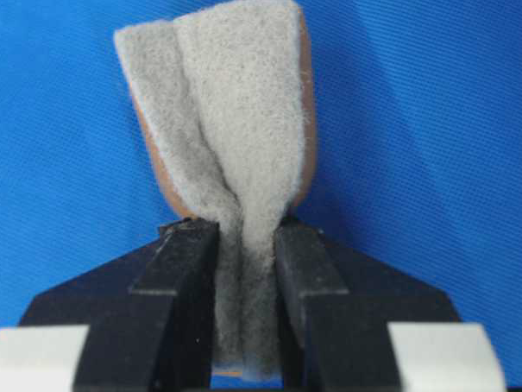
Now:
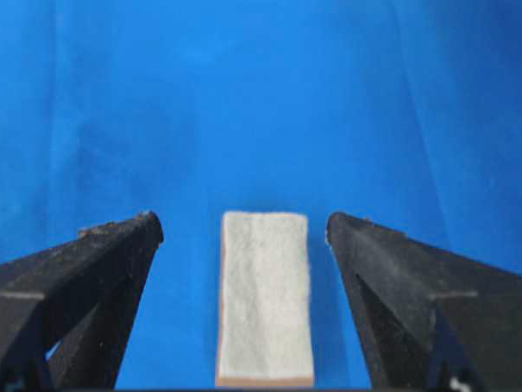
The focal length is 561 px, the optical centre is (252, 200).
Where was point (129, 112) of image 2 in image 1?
out of view
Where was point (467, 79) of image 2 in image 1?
out of view
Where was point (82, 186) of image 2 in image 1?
out of view
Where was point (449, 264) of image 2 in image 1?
on the gripper
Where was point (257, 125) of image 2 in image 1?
out of view
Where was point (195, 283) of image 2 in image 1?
out of view
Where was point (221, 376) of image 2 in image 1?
out of view
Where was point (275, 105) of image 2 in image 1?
out of view
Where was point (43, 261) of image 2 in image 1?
on the gripper
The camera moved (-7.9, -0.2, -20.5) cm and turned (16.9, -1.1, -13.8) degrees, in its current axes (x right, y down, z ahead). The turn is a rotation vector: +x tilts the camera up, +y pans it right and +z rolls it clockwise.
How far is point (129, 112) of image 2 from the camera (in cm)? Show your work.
Same point in image 1: out of view, so can't triangulate
Depth: about 42.9 cm
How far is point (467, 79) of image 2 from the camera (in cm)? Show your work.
Same point in image 1: out of view, so can't triangulate
Depth: about 45.5 cm
